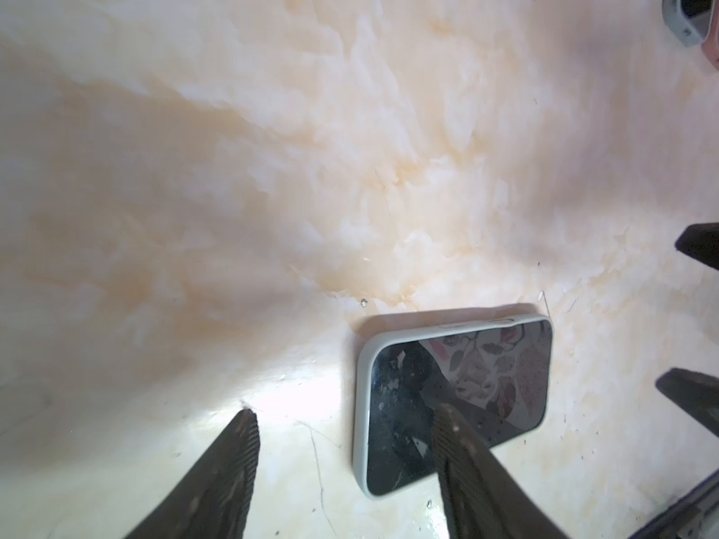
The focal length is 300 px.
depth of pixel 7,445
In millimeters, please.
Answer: 88 mm
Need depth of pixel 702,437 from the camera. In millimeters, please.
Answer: 426 mm
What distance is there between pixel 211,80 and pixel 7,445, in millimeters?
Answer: 128 mm
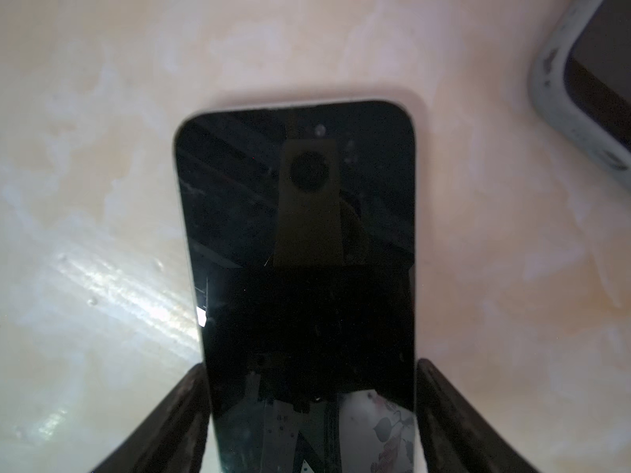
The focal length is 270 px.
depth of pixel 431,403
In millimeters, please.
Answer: 84 mm
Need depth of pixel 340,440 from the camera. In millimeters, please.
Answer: 94 mm
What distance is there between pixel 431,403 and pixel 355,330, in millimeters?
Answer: 30 mm
